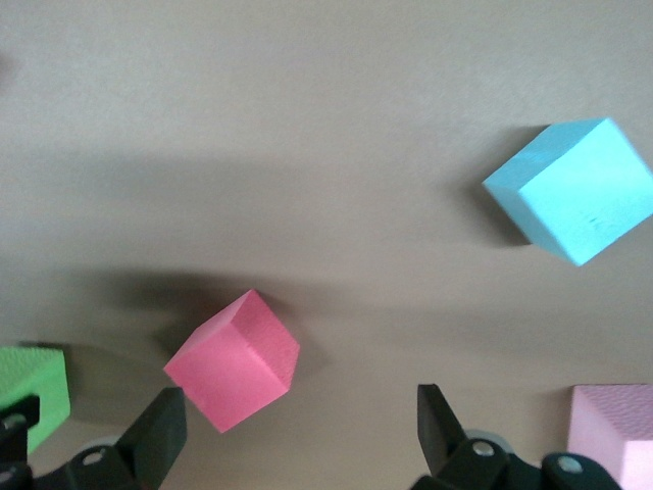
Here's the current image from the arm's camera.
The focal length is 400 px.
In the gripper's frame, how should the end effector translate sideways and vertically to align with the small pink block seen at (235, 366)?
left: 4.8cm, down: 2.7cm

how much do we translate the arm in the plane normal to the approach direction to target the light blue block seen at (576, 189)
right: 14.9cm, up: 8.5cm

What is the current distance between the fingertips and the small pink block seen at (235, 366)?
about 10.1cm

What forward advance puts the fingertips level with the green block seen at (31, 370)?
about 12.6cm

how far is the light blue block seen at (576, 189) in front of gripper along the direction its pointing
about 6.3cm

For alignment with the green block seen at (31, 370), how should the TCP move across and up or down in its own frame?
left: 21.1cm, down: 4.7cm

